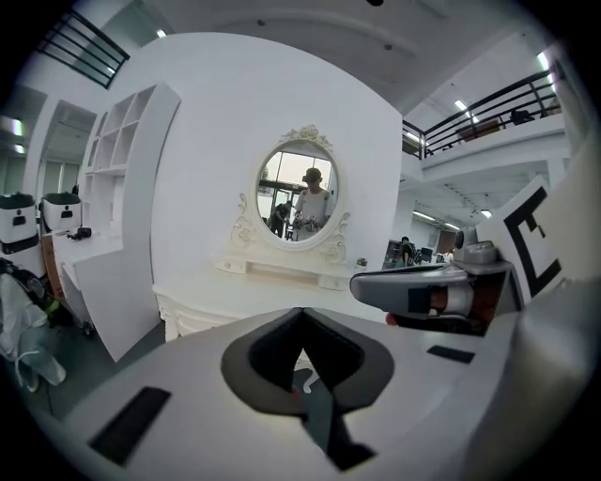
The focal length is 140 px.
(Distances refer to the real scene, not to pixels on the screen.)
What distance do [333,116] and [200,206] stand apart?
3.126 ft

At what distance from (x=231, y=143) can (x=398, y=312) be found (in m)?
0.982

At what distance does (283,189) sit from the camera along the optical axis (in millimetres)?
765

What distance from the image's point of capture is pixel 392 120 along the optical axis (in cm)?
70.7

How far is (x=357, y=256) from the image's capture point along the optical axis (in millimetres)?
816

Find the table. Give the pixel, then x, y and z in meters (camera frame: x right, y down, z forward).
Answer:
(245, 295), at (-0.216, 0.217, 0.513)

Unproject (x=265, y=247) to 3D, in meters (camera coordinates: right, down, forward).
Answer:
(-0.198, 0.041, 0.773)

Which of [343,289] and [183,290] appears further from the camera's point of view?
[343,289]

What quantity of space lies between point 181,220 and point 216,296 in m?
0.624

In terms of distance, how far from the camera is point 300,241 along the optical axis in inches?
30.60

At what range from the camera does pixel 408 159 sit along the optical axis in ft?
7.612

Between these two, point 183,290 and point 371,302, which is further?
point 183,290

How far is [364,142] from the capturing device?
2.334 feet

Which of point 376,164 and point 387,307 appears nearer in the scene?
point 387,307

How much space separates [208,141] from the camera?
2.212ft

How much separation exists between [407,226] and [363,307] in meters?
4.620

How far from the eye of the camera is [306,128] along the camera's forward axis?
0.659 metres

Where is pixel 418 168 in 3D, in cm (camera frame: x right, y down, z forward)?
(254.1, -155.4, 234.9)
